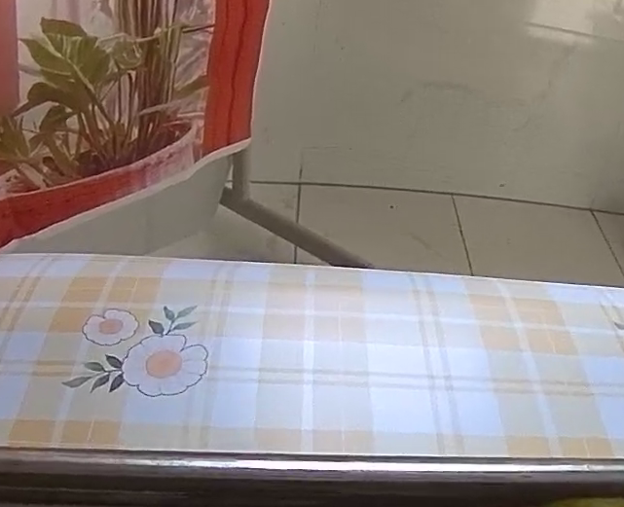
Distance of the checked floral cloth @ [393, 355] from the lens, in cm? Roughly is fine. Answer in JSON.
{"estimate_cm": 33}
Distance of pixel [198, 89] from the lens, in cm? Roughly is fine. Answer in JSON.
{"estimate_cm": 99}
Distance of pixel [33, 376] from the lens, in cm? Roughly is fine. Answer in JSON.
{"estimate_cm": 30}
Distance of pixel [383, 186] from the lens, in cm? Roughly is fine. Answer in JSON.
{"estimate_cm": 140}
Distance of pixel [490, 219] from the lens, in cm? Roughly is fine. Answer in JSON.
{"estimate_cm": 135}
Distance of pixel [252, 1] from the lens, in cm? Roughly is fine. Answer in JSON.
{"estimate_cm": 98}
